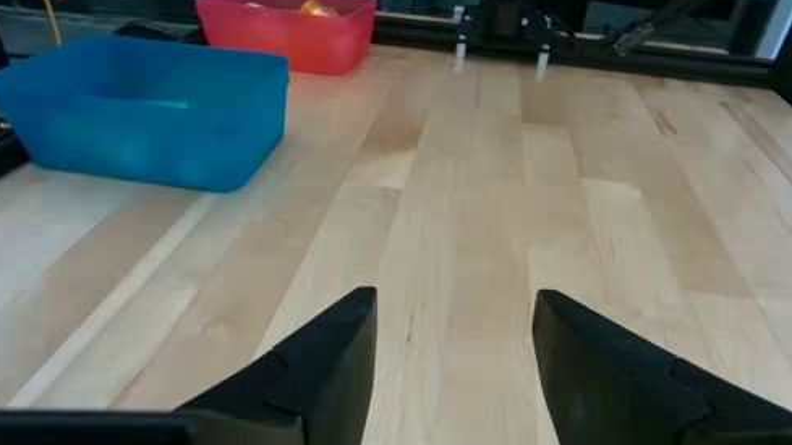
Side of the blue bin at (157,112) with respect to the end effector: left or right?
left
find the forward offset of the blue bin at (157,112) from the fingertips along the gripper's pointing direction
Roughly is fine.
around 25 cm
